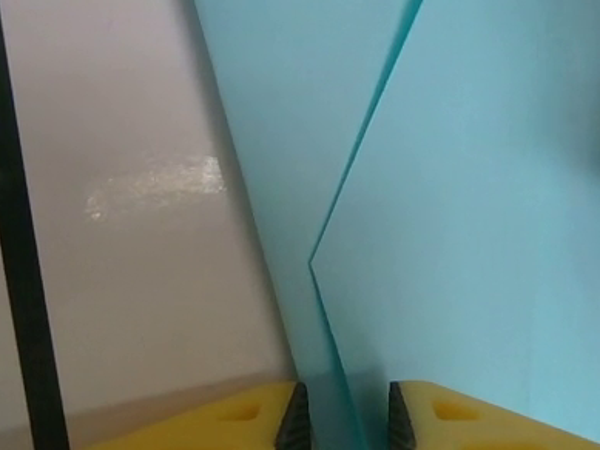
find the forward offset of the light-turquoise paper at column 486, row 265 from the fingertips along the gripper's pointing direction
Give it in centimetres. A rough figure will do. 3cm
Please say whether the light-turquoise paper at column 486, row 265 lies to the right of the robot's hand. Yes
